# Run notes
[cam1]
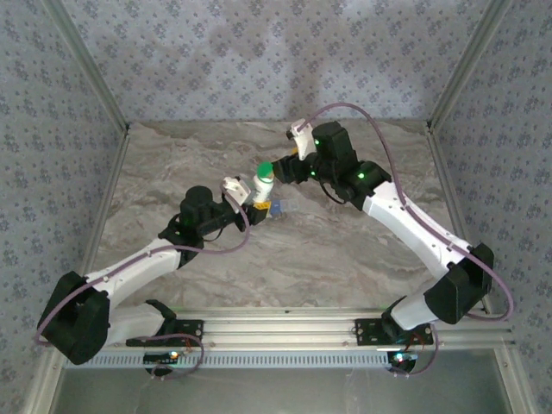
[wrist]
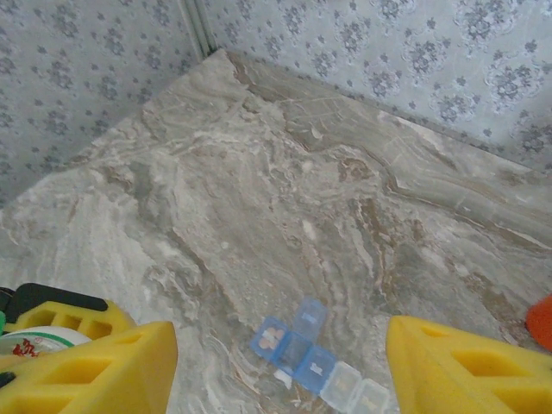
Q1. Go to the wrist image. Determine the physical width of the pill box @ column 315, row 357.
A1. 29 mm.

